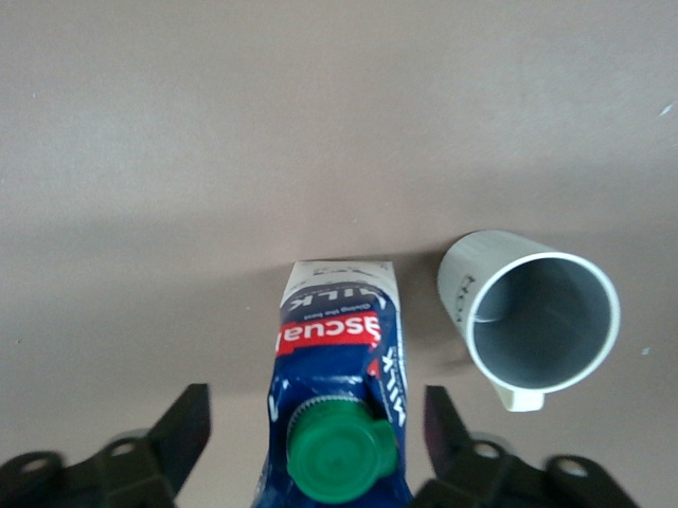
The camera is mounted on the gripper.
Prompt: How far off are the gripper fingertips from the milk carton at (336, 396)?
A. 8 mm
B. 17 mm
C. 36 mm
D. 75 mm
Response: C

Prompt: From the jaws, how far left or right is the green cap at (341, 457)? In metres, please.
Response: right: 0.010 m

